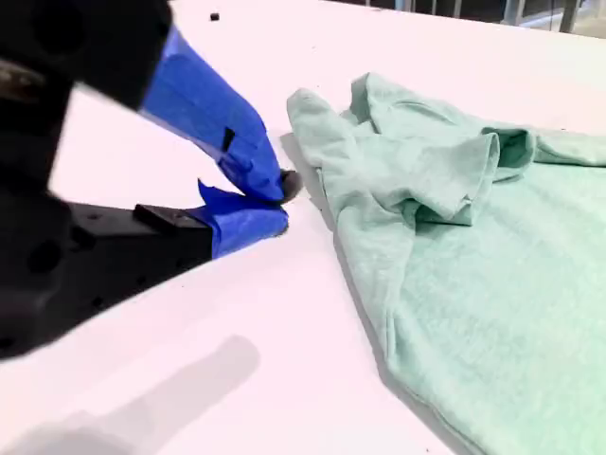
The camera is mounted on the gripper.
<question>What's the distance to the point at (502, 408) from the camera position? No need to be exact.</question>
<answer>It's 9 centimetres away.</answer>
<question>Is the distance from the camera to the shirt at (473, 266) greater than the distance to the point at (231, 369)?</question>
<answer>Yes.</answer>
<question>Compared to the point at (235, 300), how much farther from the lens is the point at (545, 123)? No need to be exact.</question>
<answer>The point at (545, 123) sits 9 centimetres further back.</answer>
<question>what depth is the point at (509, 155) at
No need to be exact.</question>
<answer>The point at (509, 155) sits about 18 centimetres away.</answer>
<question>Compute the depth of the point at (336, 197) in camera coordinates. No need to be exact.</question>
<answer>About 16 centimetres from the camera.</answer>
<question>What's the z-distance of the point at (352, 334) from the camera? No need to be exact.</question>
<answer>12 centimetres from the camera.</answer>
